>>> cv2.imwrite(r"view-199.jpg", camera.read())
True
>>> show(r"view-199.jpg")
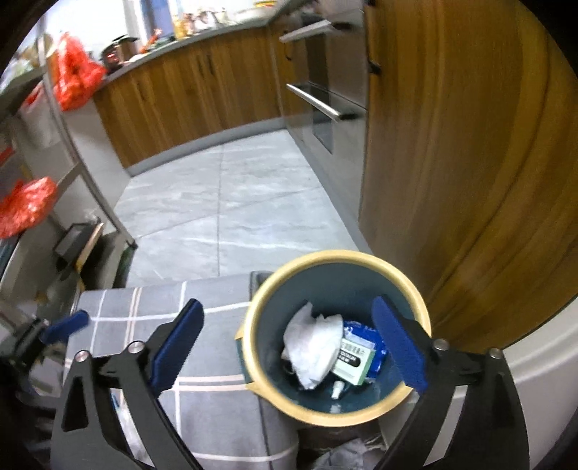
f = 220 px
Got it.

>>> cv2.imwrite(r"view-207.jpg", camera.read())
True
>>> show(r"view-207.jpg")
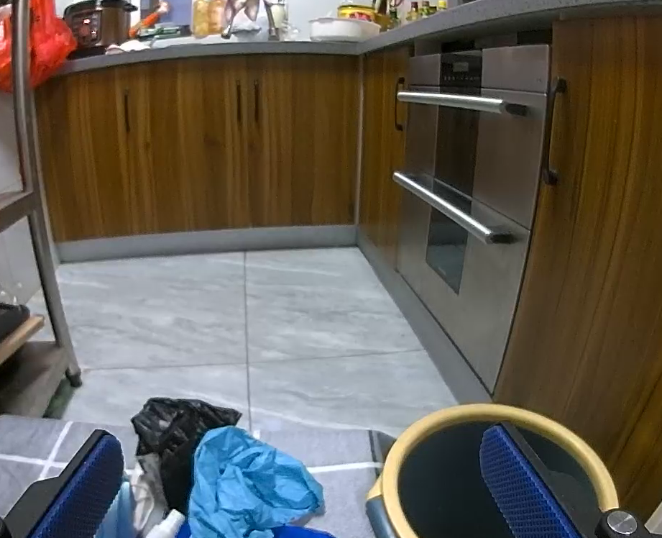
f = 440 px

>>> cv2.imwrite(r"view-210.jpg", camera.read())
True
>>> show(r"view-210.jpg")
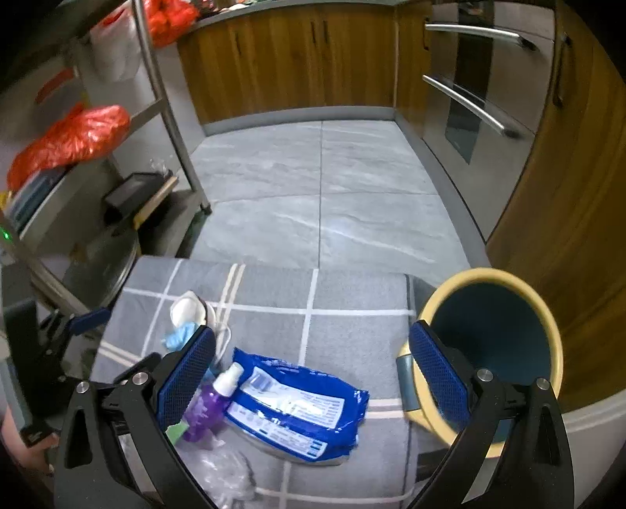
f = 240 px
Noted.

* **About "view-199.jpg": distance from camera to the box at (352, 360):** 343 mm
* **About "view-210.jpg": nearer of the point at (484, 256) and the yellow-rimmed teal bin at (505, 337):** The yellow-rimmed teal bin at (505, 337)
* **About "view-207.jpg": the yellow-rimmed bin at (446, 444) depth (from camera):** 487 mm
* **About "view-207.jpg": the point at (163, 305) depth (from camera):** 1266 mm
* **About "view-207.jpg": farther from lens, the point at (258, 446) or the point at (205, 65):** The point at (205, 65)
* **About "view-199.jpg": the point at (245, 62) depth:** 995 mm
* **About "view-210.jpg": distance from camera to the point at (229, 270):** 366 mm
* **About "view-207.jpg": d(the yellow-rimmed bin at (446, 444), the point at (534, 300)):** 273 mm
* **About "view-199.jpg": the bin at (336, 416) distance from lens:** 193 mm
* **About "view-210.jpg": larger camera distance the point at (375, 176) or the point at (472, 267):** The point at (375, 176)
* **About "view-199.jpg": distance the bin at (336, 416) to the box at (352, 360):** 161 mm
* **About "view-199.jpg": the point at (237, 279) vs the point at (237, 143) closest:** The point at (237, 279)
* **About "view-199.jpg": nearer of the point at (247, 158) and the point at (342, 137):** The point at (342, 137)
